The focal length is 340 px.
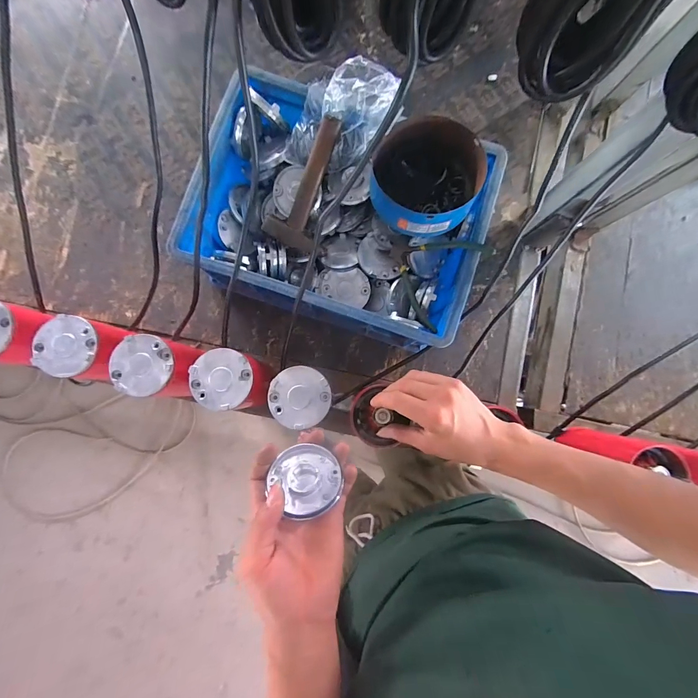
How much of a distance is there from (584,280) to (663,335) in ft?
0.560

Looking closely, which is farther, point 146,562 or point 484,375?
point 146,562

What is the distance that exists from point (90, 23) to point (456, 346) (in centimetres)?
91.6

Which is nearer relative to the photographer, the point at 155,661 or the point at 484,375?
the point at 484,375

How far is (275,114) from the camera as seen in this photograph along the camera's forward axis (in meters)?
0.482

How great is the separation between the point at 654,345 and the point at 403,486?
527mm

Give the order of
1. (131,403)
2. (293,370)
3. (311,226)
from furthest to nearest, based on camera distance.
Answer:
(131,403) > (311,226) > (293,370)

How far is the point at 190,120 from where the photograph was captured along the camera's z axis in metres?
0.632

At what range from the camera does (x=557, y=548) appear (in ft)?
1.060

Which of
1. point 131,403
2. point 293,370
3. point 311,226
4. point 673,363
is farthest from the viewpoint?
point 131,403

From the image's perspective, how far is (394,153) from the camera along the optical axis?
1.479 ft

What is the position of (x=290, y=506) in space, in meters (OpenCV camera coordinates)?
(-0.055, 0.147, 0.314)

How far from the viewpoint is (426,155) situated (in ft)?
1.512

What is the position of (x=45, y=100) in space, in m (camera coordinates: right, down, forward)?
(-0.567, -0.464, 0.631)

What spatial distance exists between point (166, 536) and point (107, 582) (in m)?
0.312

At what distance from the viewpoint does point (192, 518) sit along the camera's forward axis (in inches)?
56.51

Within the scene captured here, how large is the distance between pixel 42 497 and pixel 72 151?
142.5cm

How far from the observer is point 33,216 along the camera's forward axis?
60.7 centimetres

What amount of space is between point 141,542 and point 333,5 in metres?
1.771

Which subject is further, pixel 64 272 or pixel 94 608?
pixel 94 608

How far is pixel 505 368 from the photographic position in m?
0.590

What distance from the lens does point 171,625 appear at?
1.470m

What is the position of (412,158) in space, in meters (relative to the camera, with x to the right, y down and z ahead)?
(0.086, -0.259, 0.460)
